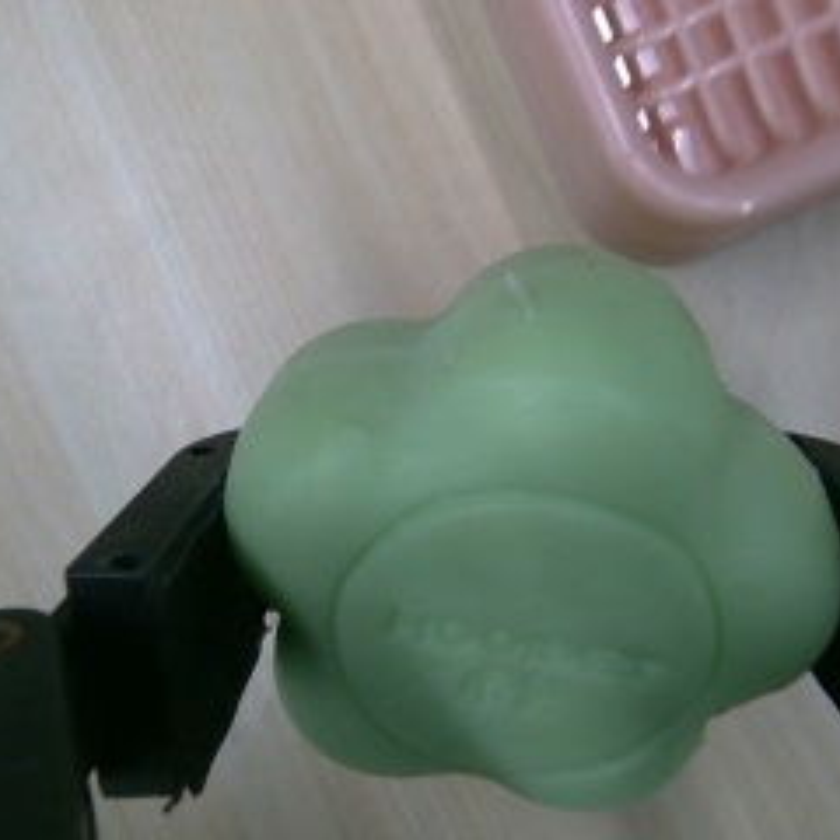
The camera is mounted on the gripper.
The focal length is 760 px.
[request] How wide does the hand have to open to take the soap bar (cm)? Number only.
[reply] 5.5
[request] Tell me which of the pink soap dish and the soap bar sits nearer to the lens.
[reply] soap bar
